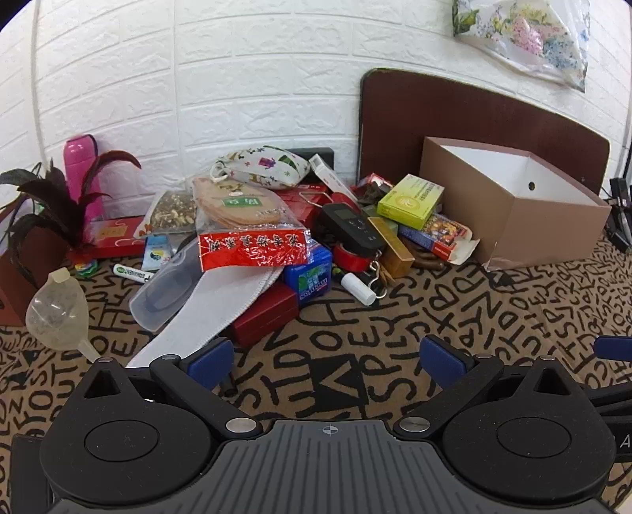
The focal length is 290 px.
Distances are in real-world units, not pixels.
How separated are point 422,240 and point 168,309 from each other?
0.330 m

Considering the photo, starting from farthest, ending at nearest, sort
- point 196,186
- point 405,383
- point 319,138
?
point 319,138 > point 196,186 > point 405,383

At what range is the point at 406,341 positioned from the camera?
28.1 centimetres

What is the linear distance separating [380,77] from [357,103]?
6.6cm

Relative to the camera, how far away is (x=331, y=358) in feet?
0.867

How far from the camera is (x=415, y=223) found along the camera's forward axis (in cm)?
37.7

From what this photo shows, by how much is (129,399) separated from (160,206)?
34.8cm

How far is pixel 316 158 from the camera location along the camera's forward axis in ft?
1.499

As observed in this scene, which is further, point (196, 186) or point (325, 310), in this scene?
point (196, 186)

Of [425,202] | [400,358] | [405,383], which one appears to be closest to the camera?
[405,383]

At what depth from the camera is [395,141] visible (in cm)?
50.6

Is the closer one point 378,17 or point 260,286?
point 260,286

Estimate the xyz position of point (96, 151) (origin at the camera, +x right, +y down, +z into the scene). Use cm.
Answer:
(-42.5, -21.5, 38.5)

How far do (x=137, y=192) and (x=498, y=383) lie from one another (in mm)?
605

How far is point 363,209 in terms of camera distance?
0.428 meters

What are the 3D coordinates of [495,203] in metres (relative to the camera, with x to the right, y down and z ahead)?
(0.222, -0.086, 0.339)

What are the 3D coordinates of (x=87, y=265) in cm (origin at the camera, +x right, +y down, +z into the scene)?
(-35.7, -0.4, 33.3)

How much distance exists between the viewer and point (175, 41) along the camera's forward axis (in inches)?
13.03

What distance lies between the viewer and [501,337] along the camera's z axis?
0.284 meters

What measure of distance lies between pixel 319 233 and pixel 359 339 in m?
0.153

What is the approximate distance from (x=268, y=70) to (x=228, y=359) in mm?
467

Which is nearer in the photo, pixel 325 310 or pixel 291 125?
pixel 325 310

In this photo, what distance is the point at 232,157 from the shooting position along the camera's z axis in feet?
1.341
